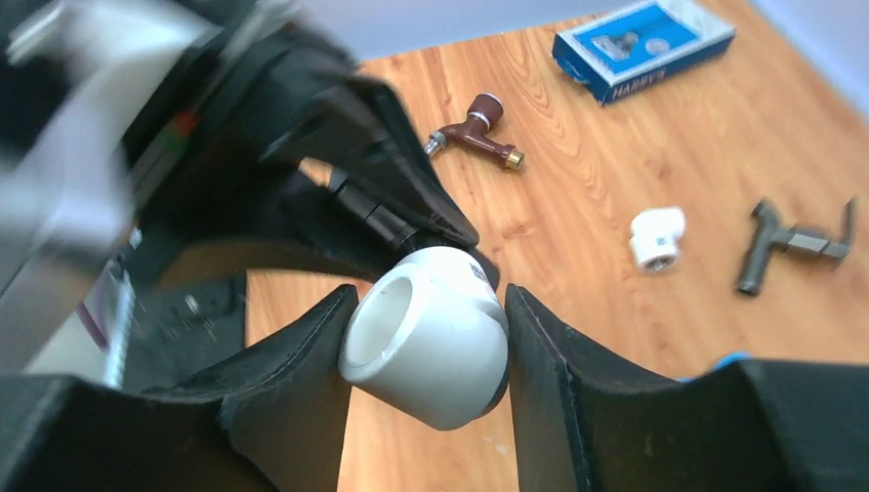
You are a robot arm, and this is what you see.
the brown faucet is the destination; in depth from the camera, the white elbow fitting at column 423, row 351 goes farther
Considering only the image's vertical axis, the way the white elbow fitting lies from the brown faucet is down.
